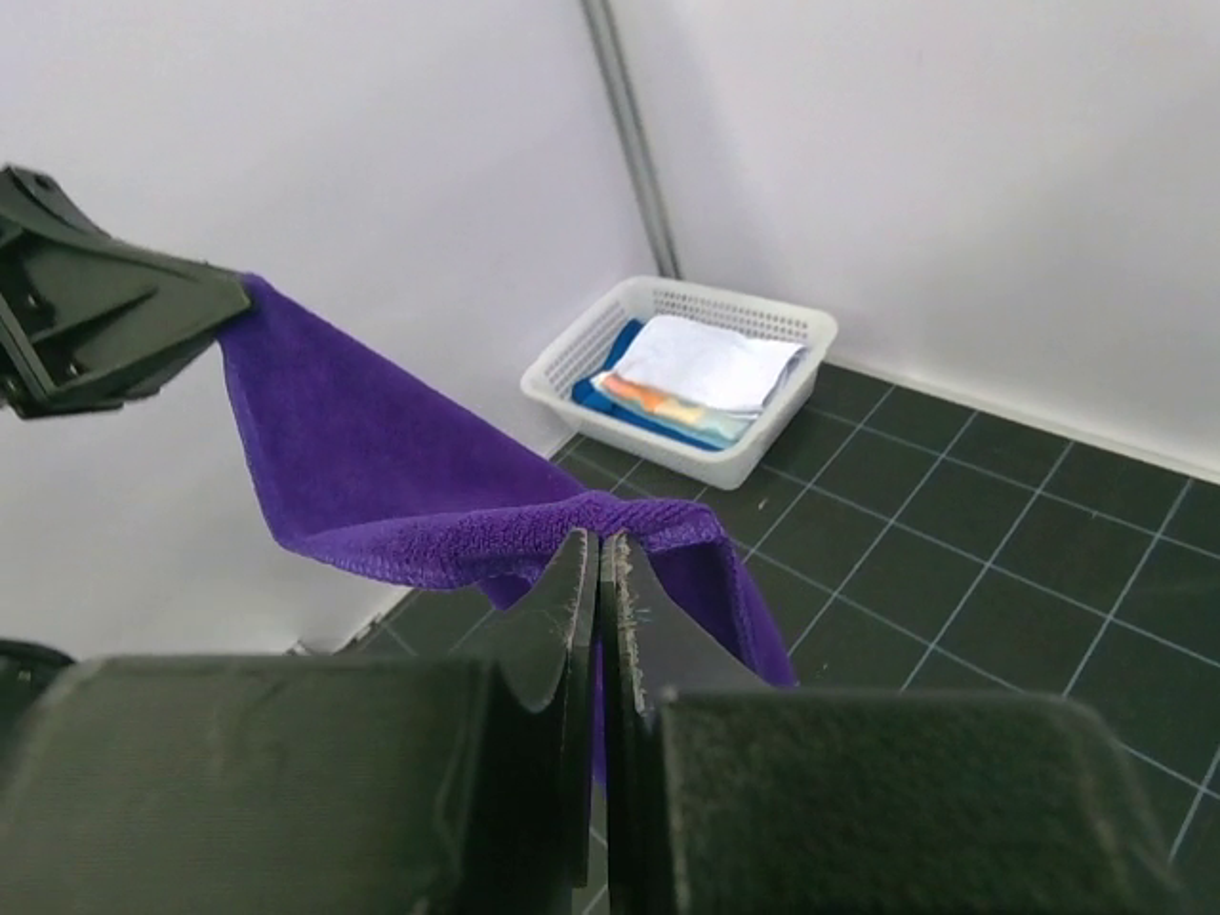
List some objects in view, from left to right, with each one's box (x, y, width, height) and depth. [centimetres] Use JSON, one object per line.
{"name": "white plastic basket", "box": [520, 276, 317, 214], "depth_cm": 103.3}
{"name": "blue towel", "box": [572, 318, 150, 134], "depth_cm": 102.7}
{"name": "white towel", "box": [614, 315, 189, 97], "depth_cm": 97.8}

